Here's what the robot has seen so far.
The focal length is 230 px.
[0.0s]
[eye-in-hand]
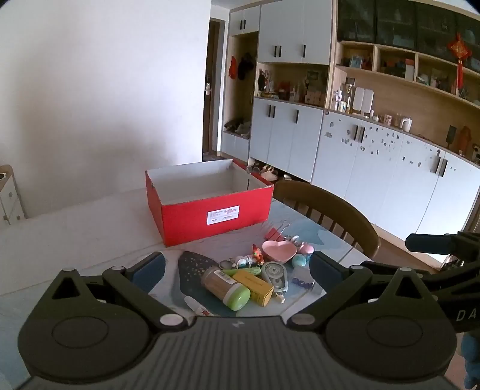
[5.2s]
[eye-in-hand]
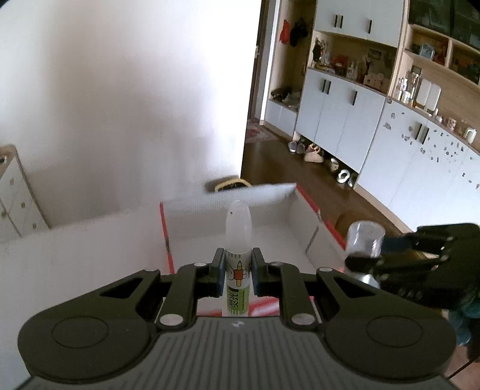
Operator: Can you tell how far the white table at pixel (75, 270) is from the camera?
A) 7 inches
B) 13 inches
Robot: B
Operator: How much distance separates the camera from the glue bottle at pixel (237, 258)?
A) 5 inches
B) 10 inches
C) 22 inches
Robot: A
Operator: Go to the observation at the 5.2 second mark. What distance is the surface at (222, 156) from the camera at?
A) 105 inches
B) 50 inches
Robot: B
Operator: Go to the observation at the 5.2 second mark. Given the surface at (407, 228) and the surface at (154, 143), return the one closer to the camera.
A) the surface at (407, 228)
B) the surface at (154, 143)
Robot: B
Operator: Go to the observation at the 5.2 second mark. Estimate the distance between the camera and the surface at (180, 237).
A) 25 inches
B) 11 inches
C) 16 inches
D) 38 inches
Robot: C
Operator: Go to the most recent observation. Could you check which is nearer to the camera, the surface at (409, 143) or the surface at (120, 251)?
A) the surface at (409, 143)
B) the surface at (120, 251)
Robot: B
